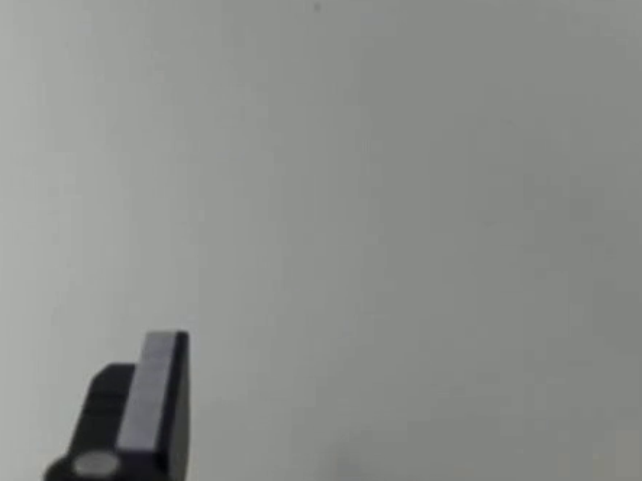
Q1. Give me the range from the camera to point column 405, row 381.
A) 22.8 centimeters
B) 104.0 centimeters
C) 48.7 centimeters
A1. A

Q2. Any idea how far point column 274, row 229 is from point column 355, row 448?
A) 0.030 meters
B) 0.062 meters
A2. B

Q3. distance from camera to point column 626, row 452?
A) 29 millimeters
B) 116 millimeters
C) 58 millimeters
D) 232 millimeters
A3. D

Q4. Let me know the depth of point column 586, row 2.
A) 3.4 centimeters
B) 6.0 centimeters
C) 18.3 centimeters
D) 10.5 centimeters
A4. C

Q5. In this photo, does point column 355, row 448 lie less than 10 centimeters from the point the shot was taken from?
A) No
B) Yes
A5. A

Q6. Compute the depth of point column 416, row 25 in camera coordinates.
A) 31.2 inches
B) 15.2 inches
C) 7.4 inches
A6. C

